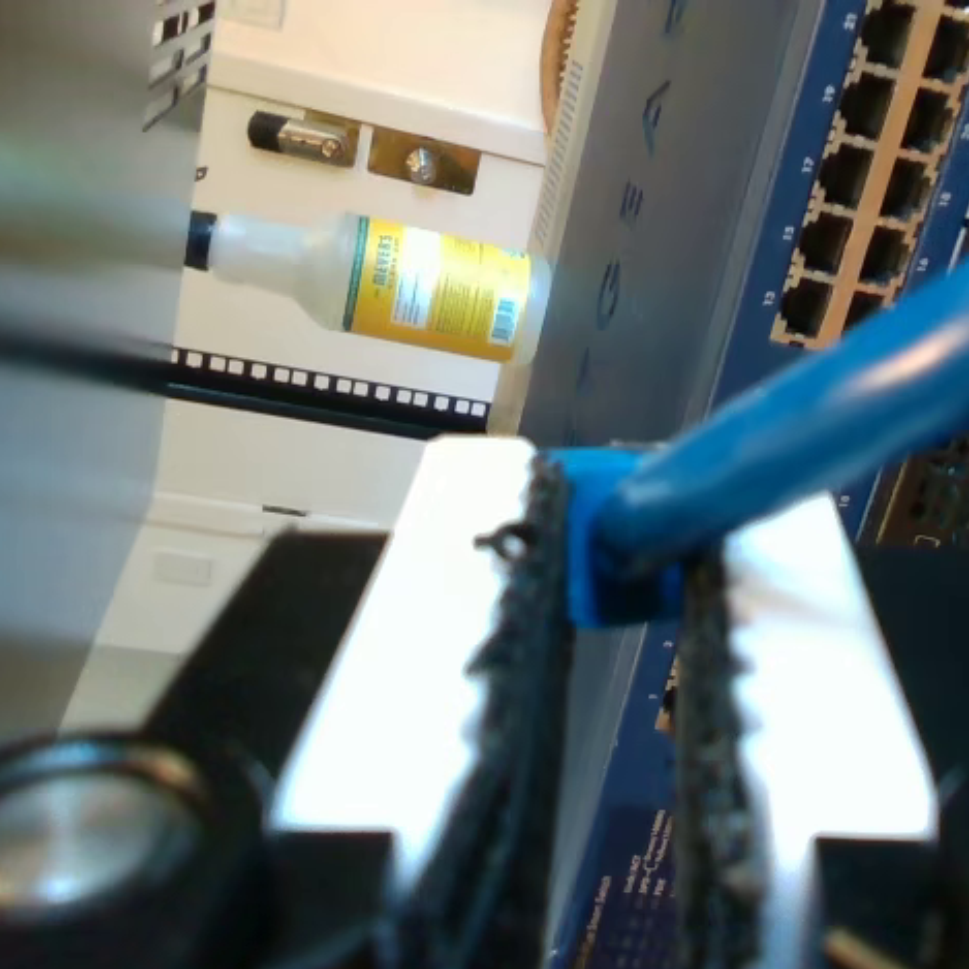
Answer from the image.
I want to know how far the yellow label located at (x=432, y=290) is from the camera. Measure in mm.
708 millimetres

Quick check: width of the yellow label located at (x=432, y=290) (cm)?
6.3 centimetres

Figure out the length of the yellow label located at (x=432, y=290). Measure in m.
0.095 metres

